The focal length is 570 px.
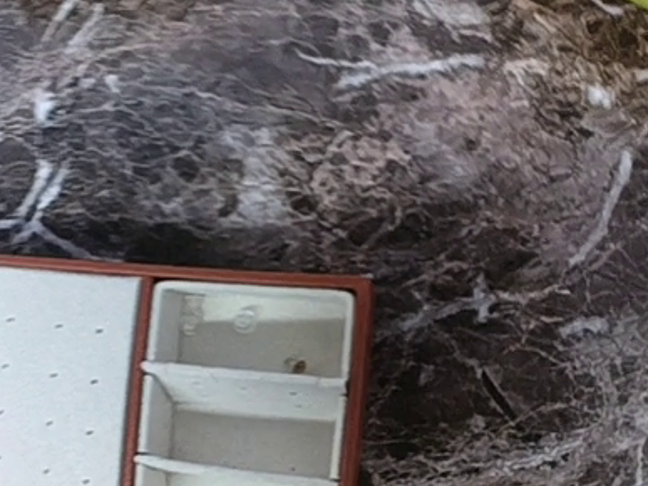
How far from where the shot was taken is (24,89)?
0.655 ft

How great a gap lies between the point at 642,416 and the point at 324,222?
0.11 meters

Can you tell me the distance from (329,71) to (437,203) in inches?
2.20

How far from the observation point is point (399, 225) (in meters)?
0.17

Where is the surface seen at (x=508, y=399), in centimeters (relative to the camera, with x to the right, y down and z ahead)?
(5.2, 4.4, 15.3)

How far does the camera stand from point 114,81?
19.3cm

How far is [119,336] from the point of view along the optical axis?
149 mm

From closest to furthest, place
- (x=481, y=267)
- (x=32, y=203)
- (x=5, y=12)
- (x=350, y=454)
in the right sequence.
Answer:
(x=350, y=454)
(x=481, y=267)
(x=32, y=203)
(x=5, y=12)

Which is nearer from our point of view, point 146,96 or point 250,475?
point 250,475

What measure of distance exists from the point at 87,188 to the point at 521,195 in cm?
14.2

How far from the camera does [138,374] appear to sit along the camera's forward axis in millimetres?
146

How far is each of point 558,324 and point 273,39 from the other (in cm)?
12.9

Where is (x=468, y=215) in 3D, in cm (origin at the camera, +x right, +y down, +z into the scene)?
(4.2, -0.8, 16.5)

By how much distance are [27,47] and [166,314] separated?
0.451 ft

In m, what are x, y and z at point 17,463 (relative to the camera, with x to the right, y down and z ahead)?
(-0.090, 0.066, 0.145)

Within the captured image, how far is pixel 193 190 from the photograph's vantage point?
0.18 meters

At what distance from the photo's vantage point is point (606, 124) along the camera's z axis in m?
0.16

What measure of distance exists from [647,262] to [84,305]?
0.17 meters

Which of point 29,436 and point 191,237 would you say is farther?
point 191,237

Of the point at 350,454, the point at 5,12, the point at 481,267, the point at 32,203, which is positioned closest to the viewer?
the point at 350,454

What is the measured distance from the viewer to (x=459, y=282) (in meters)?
0.16

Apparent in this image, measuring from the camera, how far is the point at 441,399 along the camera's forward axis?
0.510 feet

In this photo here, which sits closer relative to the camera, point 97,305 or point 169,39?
point 97,305
